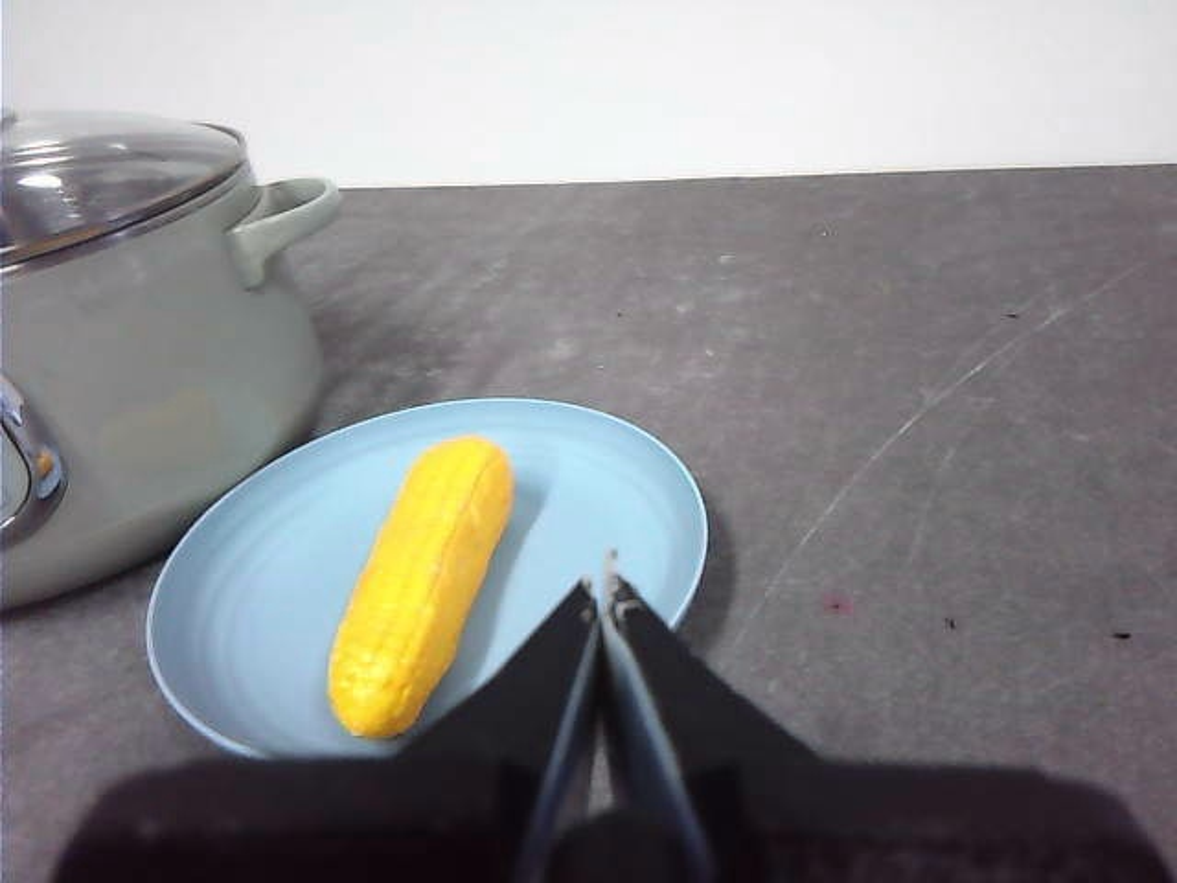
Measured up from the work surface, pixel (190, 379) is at 7.8 cm.
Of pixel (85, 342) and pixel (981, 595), pixel (85, 342) is higher.
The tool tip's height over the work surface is 12.2 cm.
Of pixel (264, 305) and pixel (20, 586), pixel (264, 305) is higher.
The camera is 21.6 cm above the work surface.
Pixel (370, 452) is 1.6 cm above the work surface.
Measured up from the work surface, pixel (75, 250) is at 13.5 cm.
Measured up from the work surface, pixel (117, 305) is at 11.4 cm.
